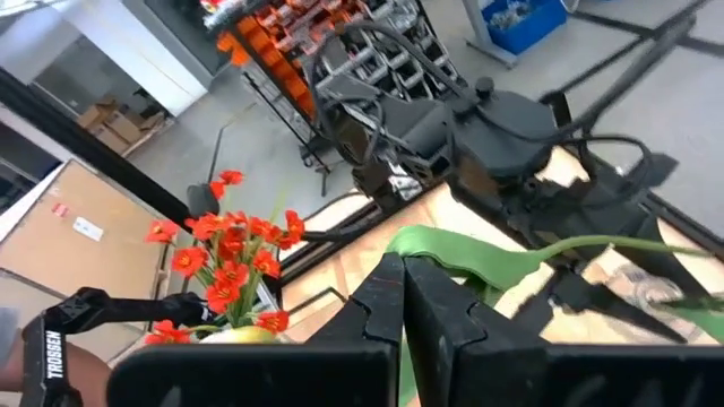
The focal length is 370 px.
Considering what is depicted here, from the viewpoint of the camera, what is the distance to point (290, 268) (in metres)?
0.96

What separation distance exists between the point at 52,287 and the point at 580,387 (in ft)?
10.09

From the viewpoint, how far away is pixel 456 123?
27.1cm

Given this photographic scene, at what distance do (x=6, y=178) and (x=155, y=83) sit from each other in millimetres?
2117

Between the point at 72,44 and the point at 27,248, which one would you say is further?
the point at 72,44

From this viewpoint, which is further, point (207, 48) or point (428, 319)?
point (207, 48)

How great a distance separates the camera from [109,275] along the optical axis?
107.32 inches

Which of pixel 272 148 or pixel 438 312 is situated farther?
pixel 272 148

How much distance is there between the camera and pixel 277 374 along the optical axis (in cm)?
3.5

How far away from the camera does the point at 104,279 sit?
2.68 m

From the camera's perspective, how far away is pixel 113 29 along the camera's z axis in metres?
4.72

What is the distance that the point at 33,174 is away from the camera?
426.1cm

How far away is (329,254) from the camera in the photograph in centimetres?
93.2

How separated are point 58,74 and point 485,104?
20.957ft

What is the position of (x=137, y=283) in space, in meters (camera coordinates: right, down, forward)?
(-1.829, 0.627, 2.923)

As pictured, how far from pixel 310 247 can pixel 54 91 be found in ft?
19.29

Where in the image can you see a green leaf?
(454, 251)

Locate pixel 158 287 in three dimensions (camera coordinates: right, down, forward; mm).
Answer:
(-1746, 700, 3088)
